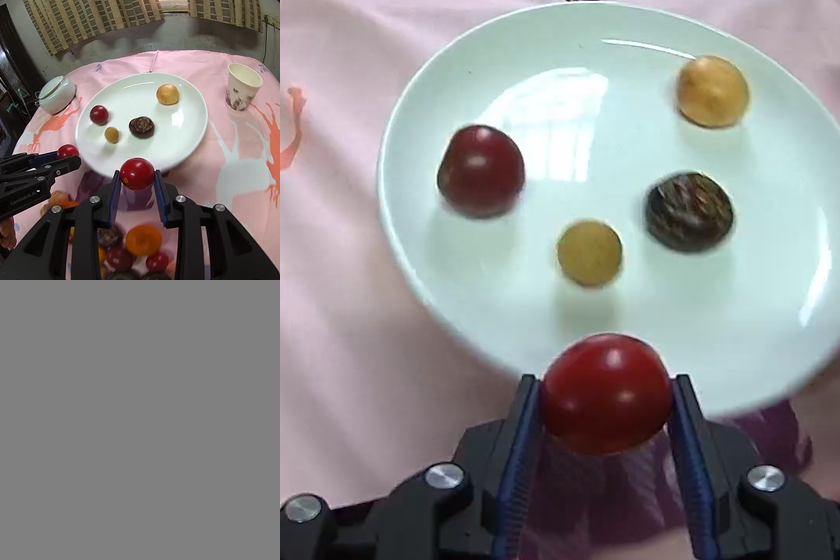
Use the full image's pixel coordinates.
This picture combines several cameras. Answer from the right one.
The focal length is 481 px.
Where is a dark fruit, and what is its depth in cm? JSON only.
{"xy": [688, 210], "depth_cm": 21.5}
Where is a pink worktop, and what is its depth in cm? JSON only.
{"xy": [306, 347], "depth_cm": 17.8}
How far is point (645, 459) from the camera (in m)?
0.19
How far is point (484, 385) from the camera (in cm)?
18.9
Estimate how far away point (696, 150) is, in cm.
26.5
